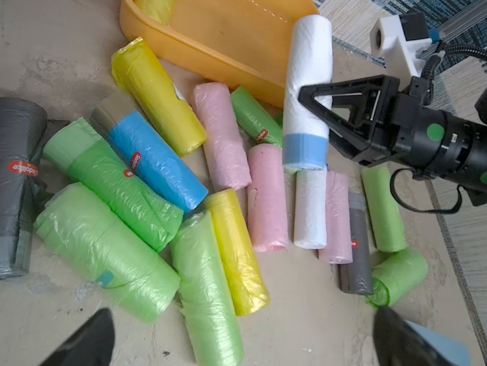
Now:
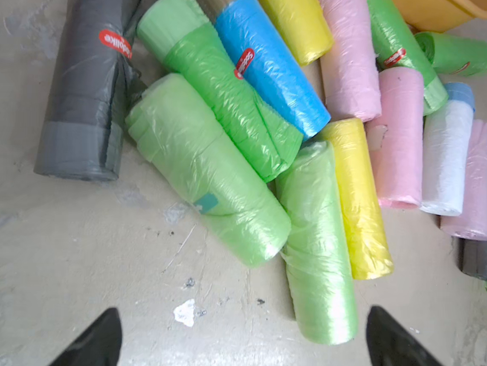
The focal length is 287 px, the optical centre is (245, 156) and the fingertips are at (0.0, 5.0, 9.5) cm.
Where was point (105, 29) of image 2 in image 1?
[13, 160]
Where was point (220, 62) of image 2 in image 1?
[111, 167]
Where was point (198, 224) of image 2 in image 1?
[104, 297]
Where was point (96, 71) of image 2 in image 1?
[6, 193]
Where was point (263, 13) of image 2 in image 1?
[147, 124]
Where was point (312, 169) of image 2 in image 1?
[192, 236]
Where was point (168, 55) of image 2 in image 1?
[68, 169]
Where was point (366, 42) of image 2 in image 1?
[232, 132]
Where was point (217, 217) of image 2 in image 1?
[114, 288]
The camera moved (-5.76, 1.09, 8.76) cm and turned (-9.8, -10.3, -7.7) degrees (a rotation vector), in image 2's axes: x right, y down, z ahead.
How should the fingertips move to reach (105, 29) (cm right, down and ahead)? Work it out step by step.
Same point in image 1: (13, 160)
Lens distortion: small, but non-square pixels can throw off triangulation
Depth by eye ≈ 17.9 cm
Right of the camera ≈ -8.7 cm
Down from the camera ≈ -7.4 cm
From the fingertips = (right, down, depth) − fingertips = (-8.7, -7.4, 17.9) − (0.0, 5.0, 9.5) = (-8.7, -12.4, 8.4) cm
If I closed now, would that point be between the fingertips? no
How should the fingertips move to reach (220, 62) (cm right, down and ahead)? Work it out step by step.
Same point in image 1: (111, 167)
Lens distortion: small
With the camera's turn undone = (111, 167) rotated by (9.8, 10.3, 7.7) degrees = (171, 105)
Disparity in x = 171 − 220 = -49 px
Pixels from centre = 171 − 245 = -74 px
Depth = (focal length × move right − pixels from centre × move ahead) ÷ disparity = (287 × (-5.76) − (-74) × 8.76) ÷ (-49) = (-1653.12 − (-648.24)) ÷ (-49) = -1004.88 ÷ (-49) = 20.5 cm
Right of the camera ≈ -1.8 cm
Down from the camera ≈ -6.3 cm
From the fingertips = (right, down, depth) − fingertips = (-1.8, -6.3, 20.5) − (0.0, 5.0, 9.5) = (-1.8, -11.3, 11.0) cm
If I closed now, would that point be between the fingertips? no
